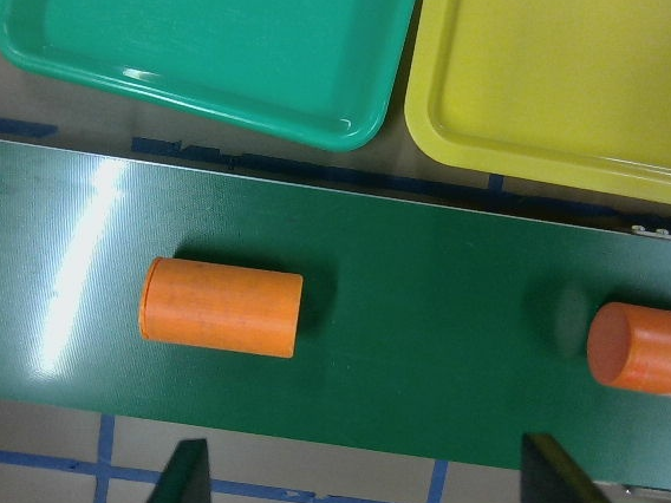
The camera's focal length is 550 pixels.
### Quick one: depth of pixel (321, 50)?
35.8 cm

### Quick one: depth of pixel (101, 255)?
30.8 cm

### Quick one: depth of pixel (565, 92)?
36.8 cm

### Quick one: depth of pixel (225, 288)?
28.6 cm

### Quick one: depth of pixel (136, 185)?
30.4 cm

